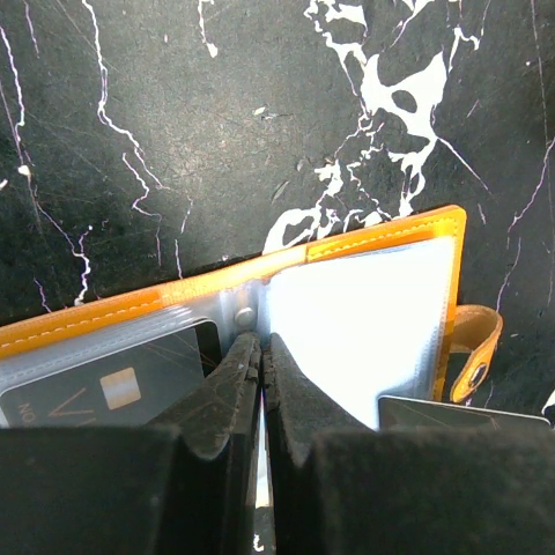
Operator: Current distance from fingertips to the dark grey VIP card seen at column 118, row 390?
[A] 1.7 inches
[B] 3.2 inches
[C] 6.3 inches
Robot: [A]
